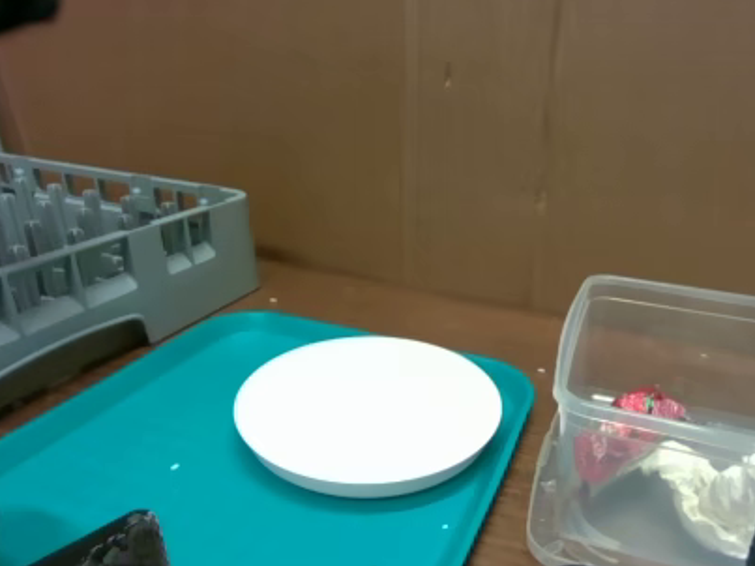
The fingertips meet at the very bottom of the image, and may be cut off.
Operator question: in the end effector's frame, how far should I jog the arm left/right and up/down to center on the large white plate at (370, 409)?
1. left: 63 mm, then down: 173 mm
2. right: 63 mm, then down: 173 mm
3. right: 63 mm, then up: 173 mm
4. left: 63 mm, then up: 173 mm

1.

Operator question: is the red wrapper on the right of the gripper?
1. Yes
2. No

1.

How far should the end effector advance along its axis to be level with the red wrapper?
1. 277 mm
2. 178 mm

2.

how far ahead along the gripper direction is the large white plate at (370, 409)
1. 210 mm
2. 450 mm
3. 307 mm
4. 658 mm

3.

